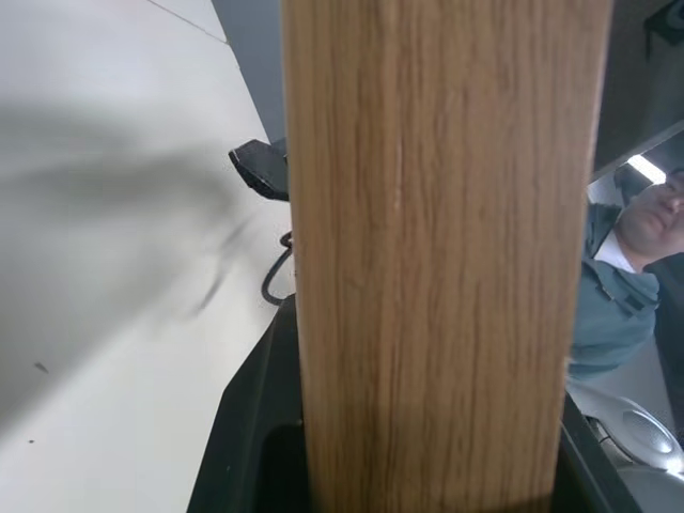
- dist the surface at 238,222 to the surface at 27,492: 291mm.
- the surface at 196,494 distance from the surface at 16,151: 226mm.
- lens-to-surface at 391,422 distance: 52mm.
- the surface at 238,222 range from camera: 426mm.
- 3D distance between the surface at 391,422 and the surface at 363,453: 6mm.
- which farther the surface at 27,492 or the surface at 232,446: The surface at 27,492.
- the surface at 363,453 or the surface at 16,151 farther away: The surface at 16,151.
